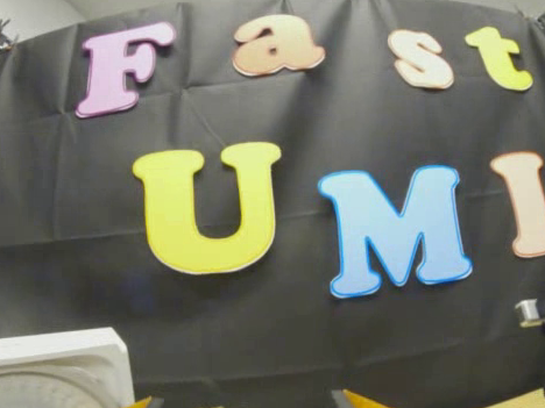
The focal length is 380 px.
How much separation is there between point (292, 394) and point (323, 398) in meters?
0.073

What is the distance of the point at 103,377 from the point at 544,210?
1063 millimetres

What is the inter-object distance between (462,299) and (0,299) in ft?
3.828

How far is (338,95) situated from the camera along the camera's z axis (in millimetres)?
919

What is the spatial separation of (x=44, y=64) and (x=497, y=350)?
1.606m

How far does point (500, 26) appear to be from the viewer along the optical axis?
0.948 m

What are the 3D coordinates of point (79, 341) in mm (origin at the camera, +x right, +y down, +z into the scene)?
(-195, 156, 316)

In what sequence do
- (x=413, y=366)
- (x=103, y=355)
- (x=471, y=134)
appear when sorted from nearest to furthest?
(x=103, y=355) → (x=413, y=366) → (x=471, y=134)

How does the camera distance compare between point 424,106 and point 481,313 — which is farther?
point 424,106

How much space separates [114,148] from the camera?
881mm

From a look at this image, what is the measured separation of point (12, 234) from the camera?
795mm

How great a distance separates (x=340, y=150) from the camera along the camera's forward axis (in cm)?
88.4

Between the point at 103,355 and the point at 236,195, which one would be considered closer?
the point at 103,355

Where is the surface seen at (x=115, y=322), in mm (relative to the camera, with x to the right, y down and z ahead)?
(-362, 309, 765)

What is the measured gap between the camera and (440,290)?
0.798 metres

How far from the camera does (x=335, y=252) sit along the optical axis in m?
0.823

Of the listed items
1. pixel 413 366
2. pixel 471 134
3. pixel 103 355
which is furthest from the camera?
pixel 471 134

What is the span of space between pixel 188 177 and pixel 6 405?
684 millimetres

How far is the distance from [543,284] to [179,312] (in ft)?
3.088

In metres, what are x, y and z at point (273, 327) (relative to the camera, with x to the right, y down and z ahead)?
(0.004, 0.311, 0.786)

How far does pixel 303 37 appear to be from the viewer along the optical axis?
3.175ft

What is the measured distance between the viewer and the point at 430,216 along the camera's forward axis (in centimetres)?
83.8

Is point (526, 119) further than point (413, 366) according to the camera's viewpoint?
Yes
